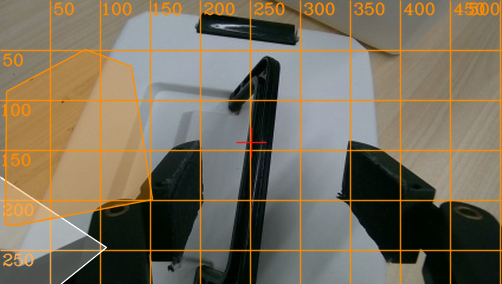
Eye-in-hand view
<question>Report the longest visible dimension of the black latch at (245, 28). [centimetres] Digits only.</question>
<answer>6.7</answer>
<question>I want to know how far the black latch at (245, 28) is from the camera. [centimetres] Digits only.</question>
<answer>17.6</answer>
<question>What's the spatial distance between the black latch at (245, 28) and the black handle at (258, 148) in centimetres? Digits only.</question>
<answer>11.1</answer>
